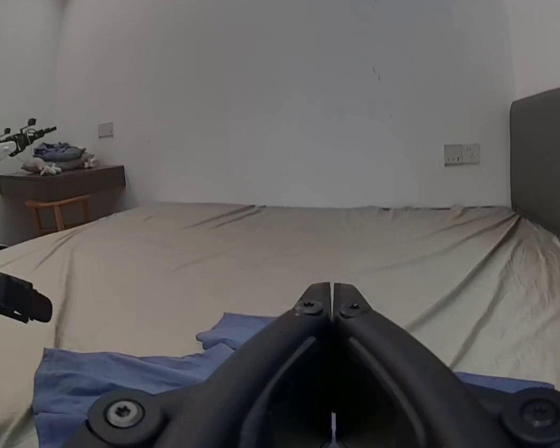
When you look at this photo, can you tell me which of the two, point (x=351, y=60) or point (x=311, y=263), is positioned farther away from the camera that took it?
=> point (x=351, y=60)
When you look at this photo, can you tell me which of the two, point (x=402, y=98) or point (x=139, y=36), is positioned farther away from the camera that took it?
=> point (x=139, y=36)
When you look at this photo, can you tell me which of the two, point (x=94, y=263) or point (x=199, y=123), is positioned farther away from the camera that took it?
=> point (x=199, y=123)
